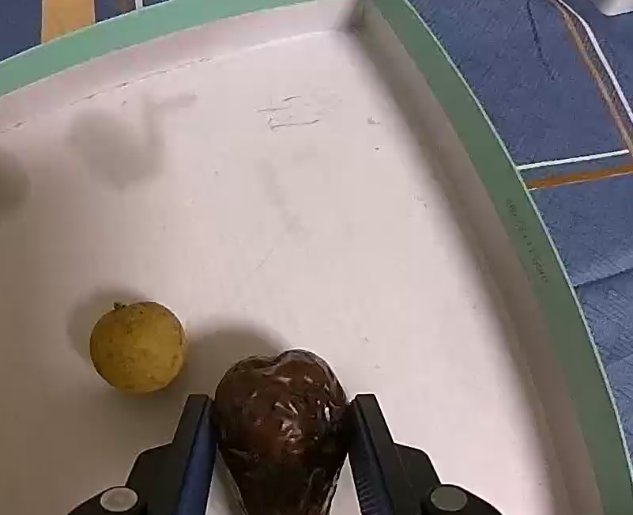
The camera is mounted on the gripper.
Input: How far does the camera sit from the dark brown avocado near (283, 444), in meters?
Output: 0.098
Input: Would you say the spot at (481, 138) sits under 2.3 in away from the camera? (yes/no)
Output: No
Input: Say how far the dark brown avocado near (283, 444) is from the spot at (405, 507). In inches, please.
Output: 1.3
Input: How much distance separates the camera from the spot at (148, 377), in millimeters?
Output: 112
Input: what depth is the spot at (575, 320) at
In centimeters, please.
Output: 11.7
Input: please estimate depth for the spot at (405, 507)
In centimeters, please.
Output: 7.5
